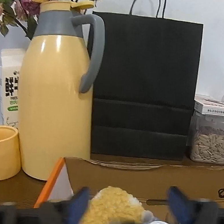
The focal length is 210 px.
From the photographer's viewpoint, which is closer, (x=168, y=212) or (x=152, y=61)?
(x=168, y=212)

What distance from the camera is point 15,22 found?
41.8cm

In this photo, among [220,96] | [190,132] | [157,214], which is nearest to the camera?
[157,214]

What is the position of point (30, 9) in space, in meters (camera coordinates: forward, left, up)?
(0.361, 0.160, 0.202)

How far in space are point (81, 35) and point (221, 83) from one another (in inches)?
16.85

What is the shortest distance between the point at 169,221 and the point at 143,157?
0.755 feet

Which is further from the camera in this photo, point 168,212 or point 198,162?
point 198,162

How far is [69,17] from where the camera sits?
33.1cm

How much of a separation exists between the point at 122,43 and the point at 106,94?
122 mm

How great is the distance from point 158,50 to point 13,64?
1.016 ft

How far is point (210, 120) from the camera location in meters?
0.44

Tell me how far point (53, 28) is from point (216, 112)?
361 millimetres

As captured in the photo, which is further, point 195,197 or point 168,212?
point 195,197

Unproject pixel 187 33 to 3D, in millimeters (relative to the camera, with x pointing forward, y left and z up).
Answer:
(429, -162, 177)

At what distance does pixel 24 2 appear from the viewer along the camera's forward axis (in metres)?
0.35

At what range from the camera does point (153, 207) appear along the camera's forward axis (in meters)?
0.30

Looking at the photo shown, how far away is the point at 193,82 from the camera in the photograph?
0.45 metres

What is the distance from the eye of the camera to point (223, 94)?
0.57m

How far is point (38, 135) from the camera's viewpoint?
1.125ft

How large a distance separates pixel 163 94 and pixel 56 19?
0.904ft

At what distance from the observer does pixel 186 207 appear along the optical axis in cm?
9.2

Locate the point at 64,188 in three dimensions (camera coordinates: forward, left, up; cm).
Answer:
(27.8, 6.7, -10.3)

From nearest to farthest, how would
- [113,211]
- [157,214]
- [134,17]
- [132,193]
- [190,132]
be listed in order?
[113,211]
[157,214]
[132,193]
[134,17]
[190,132]
